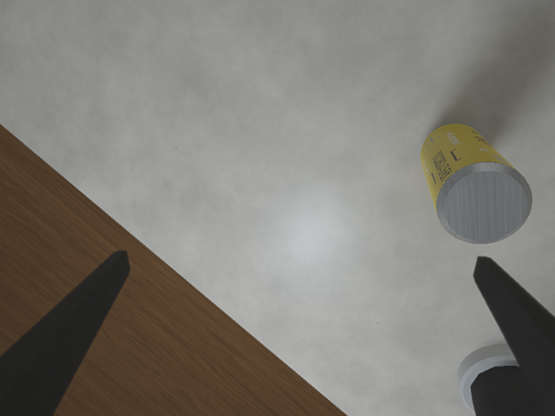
**Question:** Depth to the can @ (x=473, y=185), please. Answer in centimeters.
**Answer:** 24.2

**Question:** Give me the depth of pixel (x=156, y=400). Answer in centimeters.
**Answer:** 171.1

**Question:** need distance the can @ (x=473, y=185) to pixel (x=414, y=144)
Answer in centimeters.
**Answer:** 13.6

**Question:** Report the depth value at pixel (x=354, y=137). Answer in centimeters.
**Answer:** 38.1

